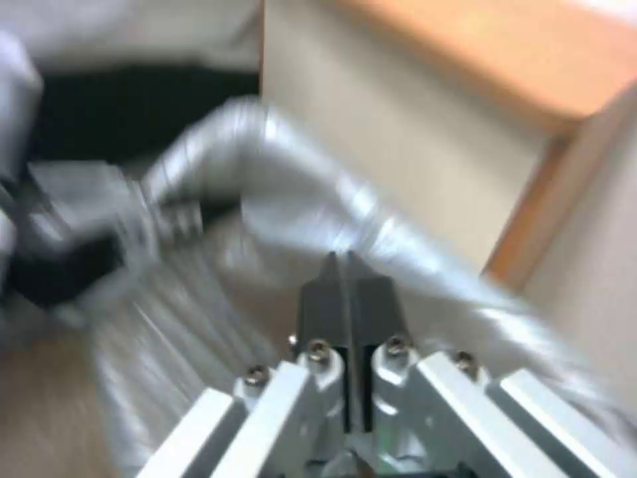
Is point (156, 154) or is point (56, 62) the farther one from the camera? Point (156, 154).
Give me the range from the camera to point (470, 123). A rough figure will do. 26 cm.
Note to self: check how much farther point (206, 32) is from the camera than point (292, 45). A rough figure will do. 6 cm.
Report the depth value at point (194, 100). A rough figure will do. 51 cm.
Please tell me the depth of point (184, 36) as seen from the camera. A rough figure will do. 45 cm.
